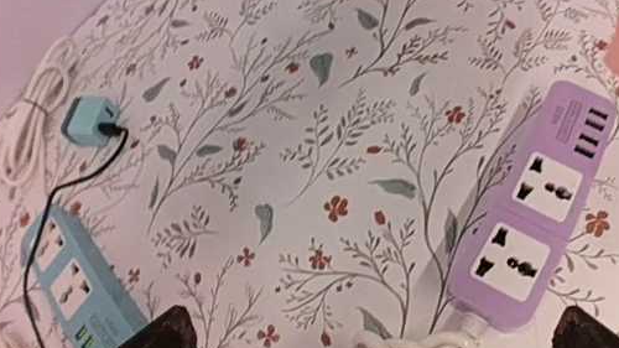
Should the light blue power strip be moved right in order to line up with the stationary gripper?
yes
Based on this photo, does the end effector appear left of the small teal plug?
no
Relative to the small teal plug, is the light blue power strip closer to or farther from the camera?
closer
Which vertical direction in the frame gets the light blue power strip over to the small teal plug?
up
